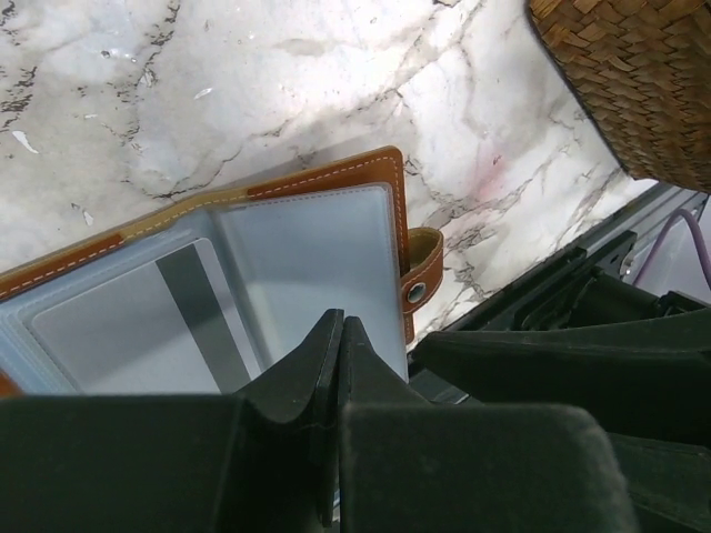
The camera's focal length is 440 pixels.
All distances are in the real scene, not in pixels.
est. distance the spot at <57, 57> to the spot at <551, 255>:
34.1 cm
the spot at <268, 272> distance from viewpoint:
15.9 cm
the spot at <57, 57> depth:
11.0 cm
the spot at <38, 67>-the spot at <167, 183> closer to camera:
the spot at <38, 67>
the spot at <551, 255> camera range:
35.4 cm
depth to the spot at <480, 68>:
20.8 cm
